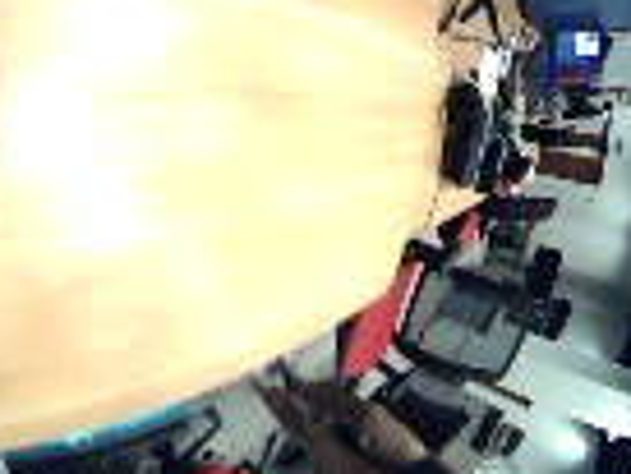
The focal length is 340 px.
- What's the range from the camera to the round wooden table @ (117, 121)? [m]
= 0.148
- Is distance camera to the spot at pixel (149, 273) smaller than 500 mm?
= Yes
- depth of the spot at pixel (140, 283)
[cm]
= 20.2
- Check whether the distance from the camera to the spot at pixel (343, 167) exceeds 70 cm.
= No
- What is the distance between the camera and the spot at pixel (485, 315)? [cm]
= 423.0
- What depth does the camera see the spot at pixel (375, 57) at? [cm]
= 31.4
